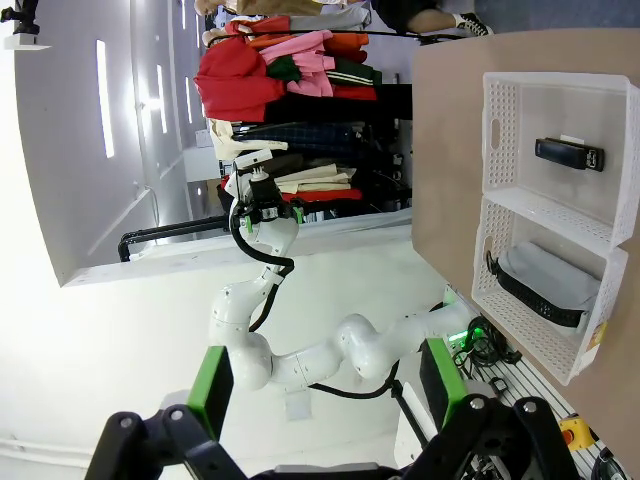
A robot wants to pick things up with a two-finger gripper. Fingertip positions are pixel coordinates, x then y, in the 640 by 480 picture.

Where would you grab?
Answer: [[568, 170], [570, 136]]

